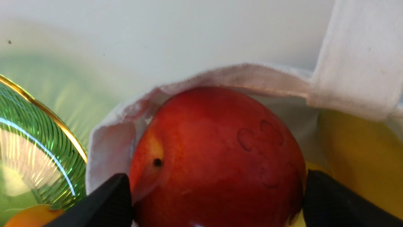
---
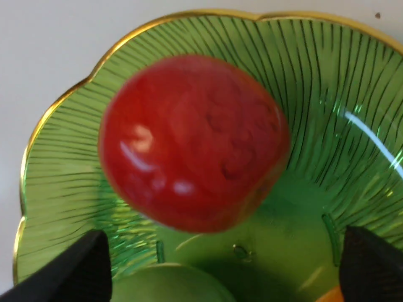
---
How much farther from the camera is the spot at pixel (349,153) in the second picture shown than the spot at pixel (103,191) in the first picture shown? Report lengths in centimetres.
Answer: 8.6 centimeters.
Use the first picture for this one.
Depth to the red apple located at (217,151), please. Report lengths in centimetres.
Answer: 9.7 centimeters.
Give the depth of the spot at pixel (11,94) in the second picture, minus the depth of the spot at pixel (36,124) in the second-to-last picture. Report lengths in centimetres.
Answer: 4.2 centimeters.
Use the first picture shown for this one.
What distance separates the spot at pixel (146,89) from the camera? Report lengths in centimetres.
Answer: 19.0 centimeters.
